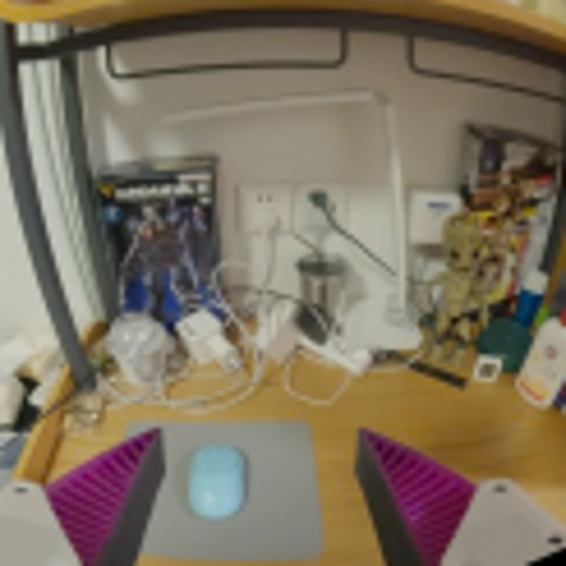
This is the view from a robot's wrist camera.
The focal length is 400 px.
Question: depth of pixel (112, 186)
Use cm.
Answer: 56.2 cm

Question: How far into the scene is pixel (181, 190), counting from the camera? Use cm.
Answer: 57.4 cm

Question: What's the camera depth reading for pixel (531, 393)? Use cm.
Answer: 54.1 cm

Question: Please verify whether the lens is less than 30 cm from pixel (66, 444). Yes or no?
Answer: no

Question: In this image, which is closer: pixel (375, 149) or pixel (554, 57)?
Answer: pixel (554, 57)

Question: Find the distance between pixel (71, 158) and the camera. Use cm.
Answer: 54.7 cm

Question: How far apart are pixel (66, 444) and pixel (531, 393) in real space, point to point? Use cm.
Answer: 72.0 cm

